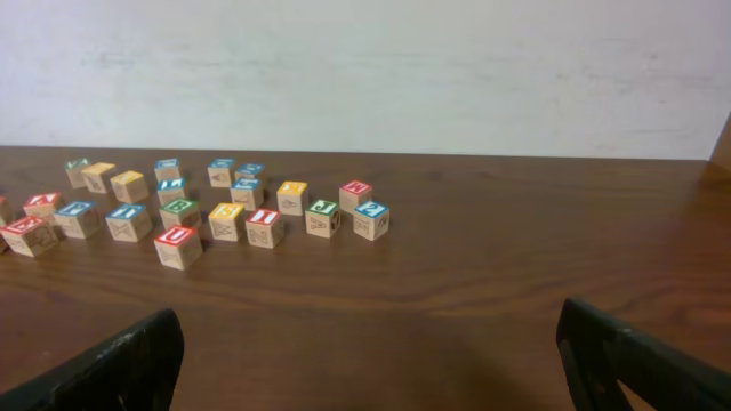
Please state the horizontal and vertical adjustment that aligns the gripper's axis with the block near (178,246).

left: 7.0 inches, down: 4.4 inches

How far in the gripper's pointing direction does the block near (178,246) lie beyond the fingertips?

around 9.1 inches

